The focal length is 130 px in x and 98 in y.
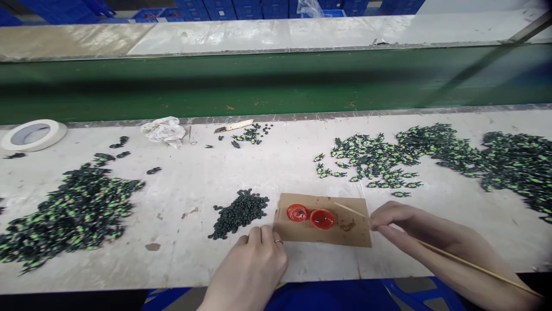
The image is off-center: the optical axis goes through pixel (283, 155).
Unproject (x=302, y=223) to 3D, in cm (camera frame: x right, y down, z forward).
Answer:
(3.4, 16.2, 24.0)

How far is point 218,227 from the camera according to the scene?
0.240m

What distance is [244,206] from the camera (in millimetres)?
251

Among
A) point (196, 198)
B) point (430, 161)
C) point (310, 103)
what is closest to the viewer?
point (196, 198)

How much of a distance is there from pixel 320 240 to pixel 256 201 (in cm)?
14.0

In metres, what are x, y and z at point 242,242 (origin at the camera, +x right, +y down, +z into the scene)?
(-0.053, 0.146, 0.169)

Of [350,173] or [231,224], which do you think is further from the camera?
[350,173]

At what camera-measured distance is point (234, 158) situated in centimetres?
30.6

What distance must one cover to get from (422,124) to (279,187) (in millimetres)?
415

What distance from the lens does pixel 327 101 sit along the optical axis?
396 mm

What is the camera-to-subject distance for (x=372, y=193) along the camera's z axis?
0.872 feet

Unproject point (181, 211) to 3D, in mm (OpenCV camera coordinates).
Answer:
(-195, 141, 256)

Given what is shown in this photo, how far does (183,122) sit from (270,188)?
12.85 inches

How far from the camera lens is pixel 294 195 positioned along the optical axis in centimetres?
26.4

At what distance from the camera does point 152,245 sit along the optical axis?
234mm

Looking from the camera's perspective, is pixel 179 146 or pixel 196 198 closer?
pixel 196 198

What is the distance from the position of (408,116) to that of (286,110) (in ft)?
1.068

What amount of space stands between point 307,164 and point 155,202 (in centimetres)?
32.4

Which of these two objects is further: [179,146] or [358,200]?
[179,146]

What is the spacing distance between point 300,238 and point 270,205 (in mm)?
88

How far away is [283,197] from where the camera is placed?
0.263 m

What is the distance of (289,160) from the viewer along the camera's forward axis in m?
0.300

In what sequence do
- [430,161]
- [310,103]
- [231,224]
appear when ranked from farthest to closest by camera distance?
1. [310,103]
2. [430,161]
3. [231,224]
